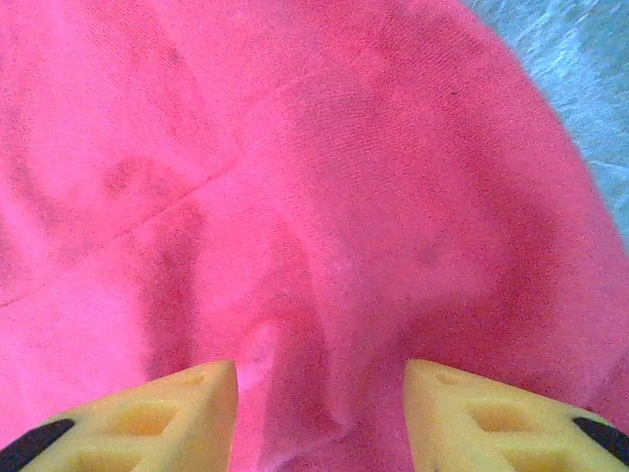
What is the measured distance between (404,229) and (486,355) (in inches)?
1.51

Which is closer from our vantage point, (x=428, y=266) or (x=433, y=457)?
(x=433, y=457)

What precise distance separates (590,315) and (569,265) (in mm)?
13

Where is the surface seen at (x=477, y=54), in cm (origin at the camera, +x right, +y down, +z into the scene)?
(3.6, -4.1, 8.7)

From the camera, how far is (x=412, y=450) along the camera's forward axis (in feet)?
0.287

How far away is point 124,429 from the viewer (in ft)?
0.227

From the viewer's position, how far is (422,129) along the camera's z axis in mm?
91

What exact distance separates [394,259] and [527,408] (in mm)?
41

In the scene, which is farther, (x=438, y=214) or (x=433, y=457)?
(x=438, y=214)

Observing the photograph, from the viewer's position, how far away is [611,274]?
0.087m

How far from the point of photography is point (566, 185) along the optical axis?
87 mm

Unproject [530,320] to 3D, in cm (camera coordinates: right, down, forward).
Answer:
(5.1, 2.1, 9.3)

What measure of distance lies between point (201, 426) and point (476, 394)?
0.167 ft

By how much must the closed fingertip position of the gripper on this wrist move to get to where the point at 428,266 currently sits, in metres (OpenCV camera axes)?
(0.027, -0.027, 0.001)

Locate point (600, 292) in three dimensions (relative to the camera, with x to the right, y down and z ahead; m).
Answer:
(0.065, 0.014, 0.088)

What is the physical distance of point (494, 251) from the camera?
0.305 feet

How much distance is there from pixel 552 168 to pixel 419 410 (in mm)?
62

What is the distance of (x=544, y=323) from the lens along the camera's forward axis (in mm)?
92

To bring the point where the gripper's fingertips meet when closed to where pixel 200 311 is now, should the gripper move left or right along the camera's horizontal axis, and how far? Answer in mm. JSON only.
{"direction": "left", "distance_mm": 34}

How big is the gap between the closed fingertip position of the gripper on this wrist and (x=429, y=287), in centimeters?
3.5

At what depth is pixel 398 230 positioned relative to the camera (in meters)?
0.094

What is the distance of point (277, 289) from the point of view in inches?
4.10

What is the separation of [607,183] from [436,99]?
4.2 centimetres
